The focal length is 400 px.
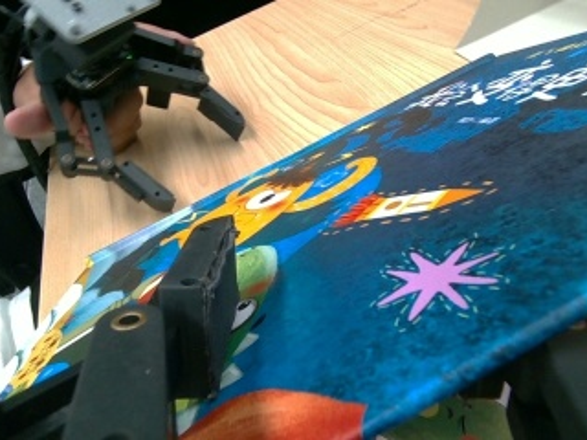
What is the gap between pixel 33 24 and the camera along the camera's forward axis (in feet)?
0.757

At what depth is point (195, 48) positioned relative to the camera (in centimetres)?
29.6

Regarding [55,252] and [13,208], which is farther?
[13,208]

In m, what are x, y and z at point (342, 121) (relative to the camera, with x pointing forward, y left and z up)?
(0.289, -0.035, 0.071)

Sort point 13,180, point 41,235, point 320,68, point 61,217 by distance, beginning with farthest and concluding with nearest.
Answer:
point 41,235
point 13,180
point 320,68
point 61,217

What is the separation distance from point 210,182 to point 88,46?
112 millimetres

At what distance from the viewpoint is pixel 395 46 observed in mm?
339

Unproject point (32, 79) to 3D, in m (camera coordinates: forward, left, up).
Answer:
(0.280, 0.187, 0.100)

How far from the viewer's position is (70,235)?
284 mm

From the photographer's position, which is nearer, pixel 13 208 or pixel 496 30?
pixel 496 30

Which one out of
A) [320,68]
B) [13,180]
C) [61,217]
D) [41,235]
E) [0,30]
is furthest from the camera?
[41,235]

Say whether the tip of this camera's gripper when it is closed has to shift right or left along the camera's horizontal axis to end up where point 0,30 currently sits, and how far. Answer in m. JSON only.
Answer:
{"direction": "left", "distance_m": 0.199}

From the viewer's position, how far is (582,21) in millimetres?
287

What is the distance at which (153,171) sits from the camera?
311 millimetres

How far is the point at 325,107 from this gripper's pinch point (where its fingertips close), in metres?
0.215

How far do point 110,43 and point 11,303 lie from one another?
24.6 centimetres

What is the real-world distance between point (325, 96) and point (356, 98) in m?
0.026

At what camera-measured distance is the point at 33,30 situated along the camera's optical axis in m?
0.235

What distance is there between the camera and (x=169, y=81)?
282 millimetres

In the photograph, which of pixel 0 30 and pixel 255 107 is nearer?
pixel 0 30

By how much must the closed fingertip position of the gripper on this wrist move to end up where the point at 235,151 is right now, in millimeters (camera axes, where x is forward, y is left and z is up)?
(186, 50, 58)

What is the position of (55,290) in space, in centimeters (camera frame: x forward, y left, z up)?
(25.1, 15.2, -4.5)

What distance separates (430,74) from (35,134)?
29.1 cm

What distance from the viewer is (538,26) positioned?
298 mm

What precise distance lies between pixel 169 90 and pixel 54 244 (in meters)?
0.139

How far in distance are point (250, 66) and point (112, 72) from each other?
0.152 meters
